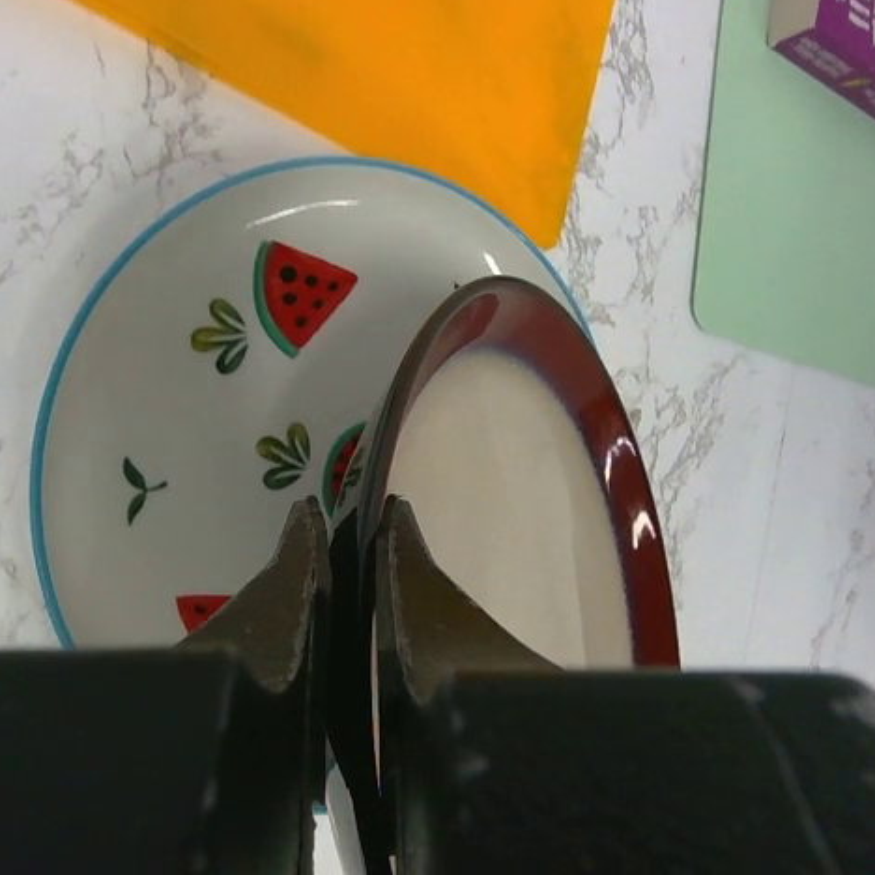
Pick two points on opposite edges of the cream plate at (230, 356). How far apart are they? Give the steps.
Actual span: about 17.6 cm
Edges: (33, 533), (471, 197)
Apparent span = sqrt((471 - 33)^2 + (533 - 197)^2) = 552 px
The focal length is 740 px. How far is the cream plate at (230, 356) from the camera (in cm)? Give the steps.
Distance = focal length * actual span / apparent span = 740 * 17.6 / 552 = 23.6 cm
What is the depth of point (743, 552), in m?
0.352
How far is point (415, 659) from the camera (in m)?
0.073
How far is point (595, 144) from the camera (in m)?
0.302
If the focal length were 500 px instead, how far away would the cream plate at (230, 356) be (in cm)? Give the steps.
Distance = focal length * actual span / apparent span = 500 * 17.6 / 552 = 15.9 cm
